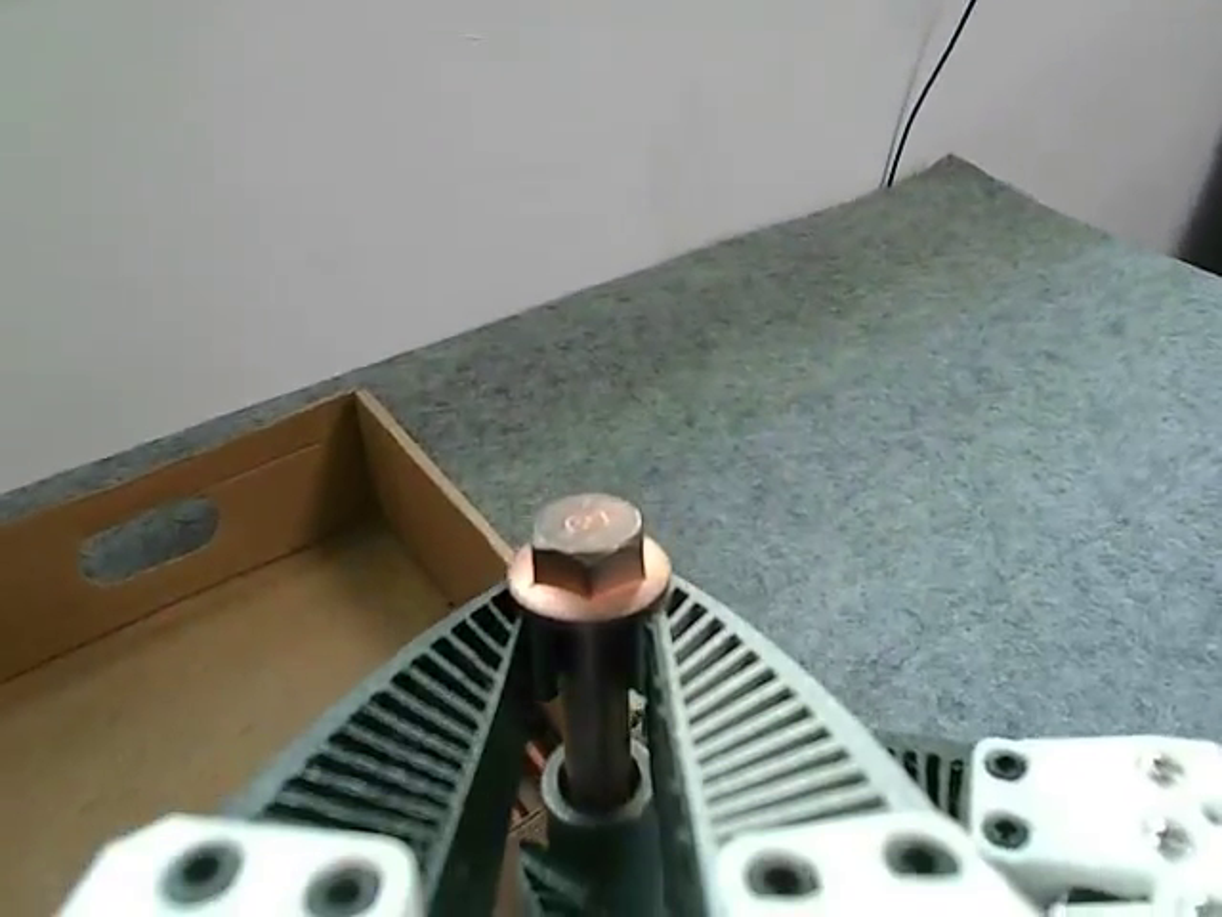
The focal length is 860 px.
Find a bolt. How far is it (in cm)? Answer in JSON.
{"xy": [587, 543], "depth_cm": 11.5}
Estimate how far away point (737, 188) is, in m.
0.57
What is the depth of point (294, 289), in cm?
43.4
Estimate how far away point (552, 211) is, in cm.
49.8
